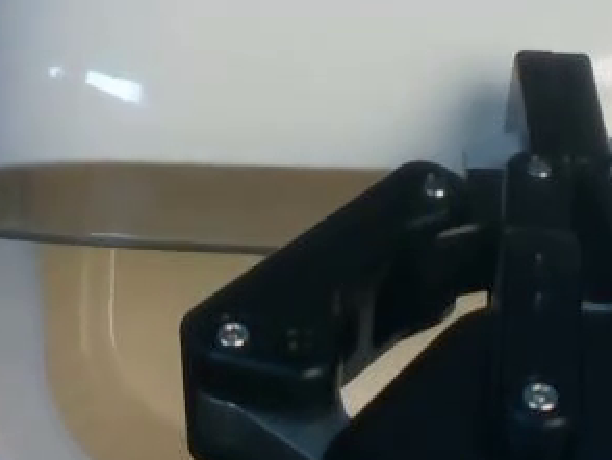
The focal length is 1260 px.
**Question:** How far back from the lens is point x=61, y=294? Reply in plain English.
**Answer:** 43.3 cm or so.

**Question:** How far back from the lens is point x=352, y=142? Reply in plain English.
**Answer:** 28.2 cm or so.

**Question:** How far back from the lens is point x=359, y=57? Reply in plain English.
**Answer:** 28.5 cm or so.

**Question:** How far back from the lens is point x=296, y=80? Reply in plain English.
**Answer:** 28.5 cm or so.

